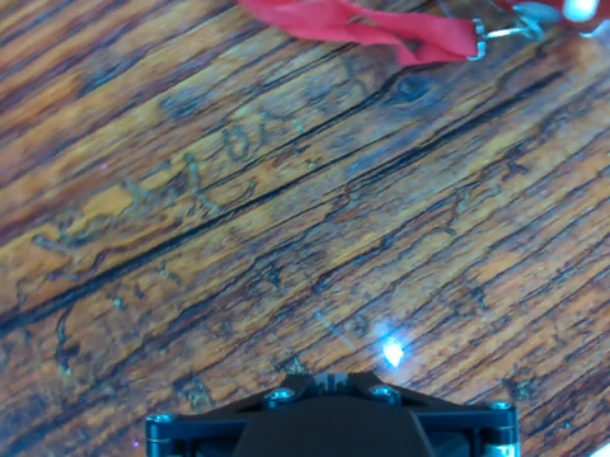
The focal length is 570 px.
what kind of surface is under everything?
it's a worn-looking brown wooden surface with dark grain lines.
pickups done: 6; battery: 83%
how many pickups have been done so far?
6 pickups
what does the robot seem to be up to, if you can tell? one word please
unclear
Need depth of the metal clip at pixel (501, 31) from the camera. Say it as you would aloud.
Forty-two centimetres
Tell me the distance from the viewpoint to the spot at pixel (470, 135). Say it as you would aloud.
Forty-four centimetres
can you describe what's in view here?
a dark gripper pokes in from the bottom edge, over brown wood with dark streaks running diagonally. at the top there's a red strap with a shiny metal clip on its end, next to something red and shiny that's cut off at the corner. a bright bluish-white spot of light shows on the wood just above the gripper.
